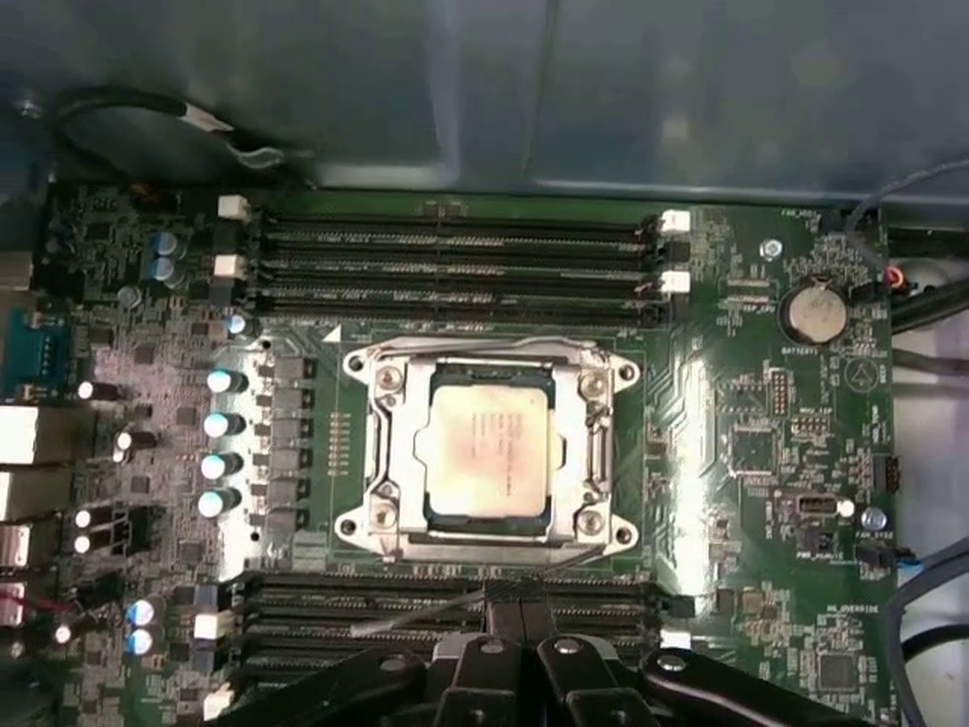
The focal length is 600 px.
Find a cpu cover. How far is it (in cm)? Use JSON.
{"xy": [397, 455], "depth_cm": 20.1}
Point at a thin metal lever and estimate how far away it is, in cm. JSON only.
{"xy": [411, 615], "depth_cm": 20.0}
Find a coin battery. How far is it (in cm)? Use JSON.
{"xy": [816, 314], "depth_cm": 20.7}
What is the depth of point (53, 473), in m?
0.20
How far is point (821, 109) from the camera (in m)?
0.16
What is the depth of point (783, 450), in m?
0.21
